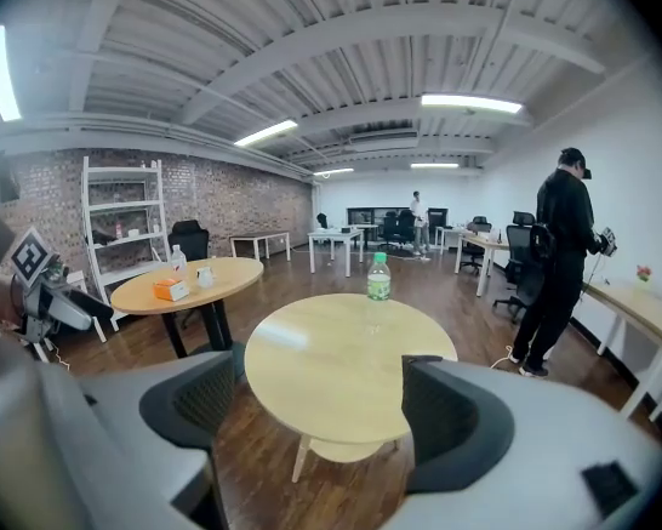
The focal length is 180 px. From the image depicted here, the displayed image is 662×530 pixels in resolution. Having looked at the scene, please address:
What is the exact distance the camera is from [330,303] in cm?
72.4

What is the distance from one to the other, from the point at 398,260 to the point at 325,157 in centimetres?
325.8

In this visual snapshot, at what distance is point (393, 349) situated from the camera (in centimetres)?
45.5

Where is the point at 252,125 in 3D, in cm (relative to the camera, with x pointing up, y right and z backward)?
(273.8, -147.6, -287.7)

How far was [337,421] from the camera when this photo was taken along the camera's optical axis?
26.8cm

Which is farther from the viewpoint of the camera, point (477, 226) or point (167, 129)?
point (477, 226)

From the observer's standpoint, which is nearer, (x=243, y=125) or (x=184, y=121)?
(x=184, y=121)

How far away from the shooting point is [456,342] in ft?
4.706

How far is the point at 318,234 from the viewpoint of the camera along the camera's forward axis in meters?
3.239

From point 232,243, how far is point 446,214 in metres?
6.051

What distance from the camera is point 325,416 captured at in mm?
277

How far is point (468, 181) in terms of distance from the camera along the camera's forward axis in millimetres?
4576

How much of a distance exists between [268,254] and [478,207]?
622.2 centimetres

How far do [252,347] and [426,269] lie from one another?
3.756 m

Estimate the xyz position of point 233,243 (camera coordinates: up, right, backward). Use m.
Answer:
(0.477, -2.101, -3.627)

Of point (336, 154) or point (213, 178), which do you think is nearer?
point (213, 178)

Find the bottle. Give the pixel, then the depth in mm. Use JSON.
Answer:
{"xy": [378, 275], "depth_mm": 482}

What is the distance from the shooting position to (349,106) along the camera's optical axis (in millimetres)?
2517
